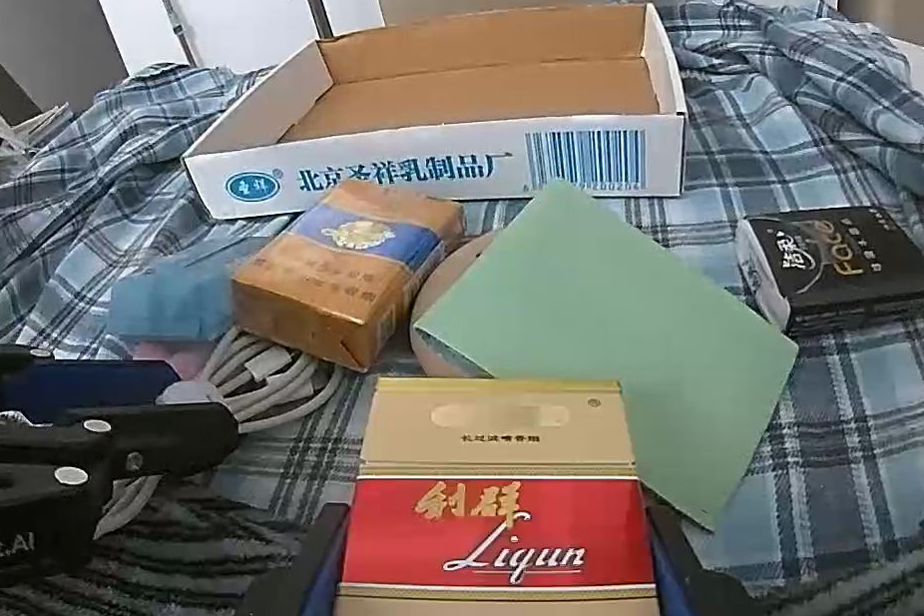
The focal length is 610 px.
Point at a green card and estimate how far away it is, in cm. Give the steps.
Pixel: (572, 295)
Edges: (485, 251), (760, 439)
Size in pixels = √((760 − 485)² + (439 − 251)²) = 333 px
True size ≈ 9.5 cm
Depth = focal length × true size / size in pixels = 610 × 9.5 / 333 = 17.4 cm
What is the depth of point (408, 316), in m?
0.208
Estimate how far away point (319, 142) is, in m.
0.253
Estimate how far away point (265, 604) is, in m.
0.081
